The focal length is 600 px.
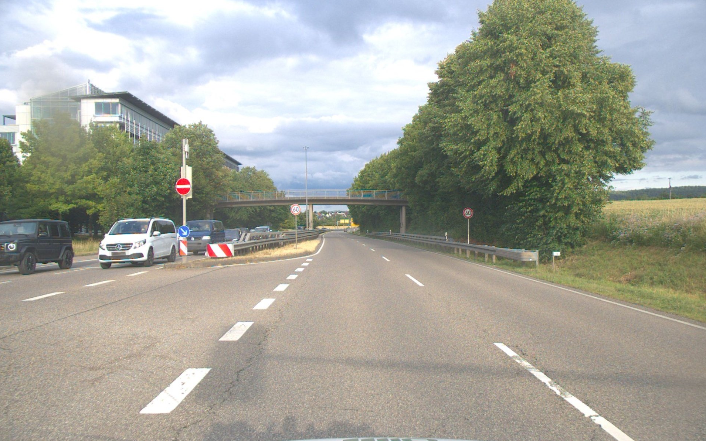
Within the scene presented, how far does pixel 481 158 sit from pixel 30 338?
72.0ft

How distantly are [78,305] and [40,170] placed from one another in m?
50.2

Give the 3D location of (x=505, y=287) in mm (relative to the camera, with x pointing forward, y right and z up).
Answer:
(15145, 3888, -1629)

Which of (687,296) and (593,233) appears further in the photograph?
(593,233)

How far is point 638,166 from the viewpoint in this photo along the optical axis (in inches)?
1045

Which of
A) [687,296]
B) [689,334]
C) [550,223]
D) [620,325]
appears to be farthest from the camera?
[550,223]

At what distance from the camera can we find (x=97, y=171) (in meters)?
58.5

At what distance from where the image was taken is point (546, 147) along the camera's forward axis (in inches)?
1041

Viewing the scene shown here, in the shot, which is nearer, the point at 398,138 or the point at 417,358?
the point at 417,358

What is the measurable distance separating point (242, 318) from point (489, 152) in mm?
19047

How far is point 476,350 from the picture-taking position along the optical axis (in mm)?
7517

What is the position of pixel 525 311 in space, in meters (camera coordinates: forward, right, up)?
(10.88, 3.16, -1.58)

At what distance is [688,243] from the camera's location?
19118 mm

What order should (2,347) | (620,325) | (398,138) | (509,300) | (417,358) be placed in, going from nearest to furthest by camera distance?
(417,358)
(2,347)
(620,325)
(509,300)
(398,138)

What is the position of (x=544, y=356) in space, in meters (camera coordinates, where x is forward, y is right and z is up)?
(7.08, 2.28, -1.54)

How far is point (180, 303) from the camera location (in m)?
11.7

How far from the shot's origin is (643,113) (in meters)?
26.4

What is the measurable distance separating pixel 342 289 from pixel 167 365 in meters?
7.96

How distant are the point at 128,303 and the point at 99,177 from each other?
172 ft

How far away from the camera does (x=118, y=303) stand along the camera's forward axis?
11.6m

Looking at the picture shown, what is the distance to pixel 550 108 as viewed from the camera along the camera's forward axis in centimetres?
2558

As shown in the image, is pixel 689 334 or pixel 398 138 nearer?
pixel 689 334

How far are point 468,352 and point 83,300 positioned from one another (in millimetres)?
8523
